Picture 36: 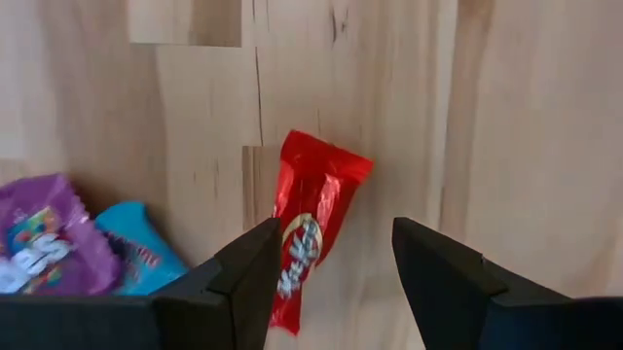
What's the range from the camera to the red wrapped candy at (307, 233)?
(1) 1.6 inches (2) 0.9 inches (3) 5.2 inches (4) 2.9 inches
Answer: (3) 5.2 inches
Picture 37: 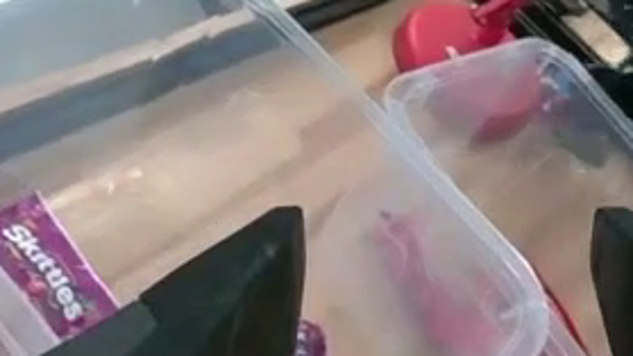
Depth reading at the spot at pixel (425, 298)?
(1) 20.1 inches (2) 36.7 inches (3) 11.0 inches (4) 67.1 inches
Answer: (1) 20.1 inches
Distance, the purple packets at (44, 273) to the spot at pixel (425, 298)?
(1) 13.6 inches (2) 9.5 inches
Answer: (2) 9.5 inches
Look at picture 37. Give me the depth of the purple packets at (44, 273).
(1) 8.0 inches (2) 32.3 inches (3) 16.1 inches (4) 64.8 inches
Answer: (3) 16.1 inches
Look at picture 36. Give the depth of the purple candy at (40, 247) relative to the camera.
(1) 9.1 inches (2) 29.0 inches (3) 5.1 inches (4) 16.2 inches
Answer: (3) 5.1 inches
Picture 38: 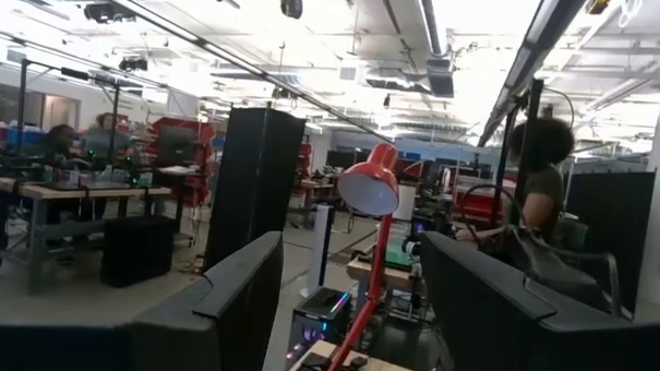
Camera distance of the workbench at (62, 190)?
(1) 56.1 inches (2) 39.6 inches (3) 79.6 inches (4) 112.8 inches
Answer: (4) 112.8 inches
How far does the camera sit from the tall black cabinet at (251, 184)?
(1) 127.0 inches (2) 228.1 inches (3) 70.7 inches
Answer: (1) 127.0 inches
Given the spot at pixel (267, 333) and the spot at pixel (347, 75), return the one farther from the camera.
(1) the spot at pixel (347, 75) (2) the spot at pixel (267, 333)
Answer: (1) the spot at pixel (347, 75)
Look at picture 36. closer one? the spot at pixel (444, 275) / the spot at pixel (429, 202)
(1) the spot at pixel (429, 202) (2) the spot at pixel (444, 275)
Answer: (2) the spot at pixel (444, 275)
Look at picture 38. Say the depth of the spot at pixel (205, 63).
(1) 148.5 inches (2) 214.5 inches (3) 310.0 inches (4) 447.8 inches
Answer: (2) 214.5 inches
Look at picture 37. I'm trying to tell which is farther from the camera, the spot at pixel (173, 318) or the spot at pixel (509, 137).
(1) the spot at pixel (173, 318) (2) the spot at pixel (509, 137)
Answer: (2) the spot at pixel (509, 137)
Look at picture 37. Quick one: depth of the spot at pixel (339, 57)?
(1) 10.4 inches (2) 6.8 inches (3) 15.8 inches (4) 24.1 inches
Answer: (4) 24.1 inches
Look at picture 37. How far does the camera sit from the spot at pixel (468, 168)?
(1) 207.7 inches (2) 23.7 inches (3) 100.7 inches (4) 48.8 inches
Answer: (2) 23.7 inches
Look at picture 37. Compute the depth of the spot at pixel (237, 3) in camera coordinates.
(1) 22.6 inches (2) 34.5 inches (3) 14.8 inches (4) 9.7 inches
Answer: (3) 14.8 inches
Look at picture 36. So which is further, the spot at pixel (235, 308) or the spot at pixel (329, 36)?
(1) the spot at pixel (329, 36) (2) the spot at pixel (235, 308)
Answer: (1) the spot at pixel (329, 36)
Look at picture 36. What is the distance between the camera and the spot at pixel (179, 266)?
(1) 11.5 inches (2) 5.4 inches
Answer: (2) 5.4 inches
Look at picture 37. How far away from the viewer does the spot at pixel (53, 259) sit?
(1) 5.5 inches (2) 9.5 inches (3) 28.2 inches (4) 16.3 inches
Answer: (4) 16.3 inches
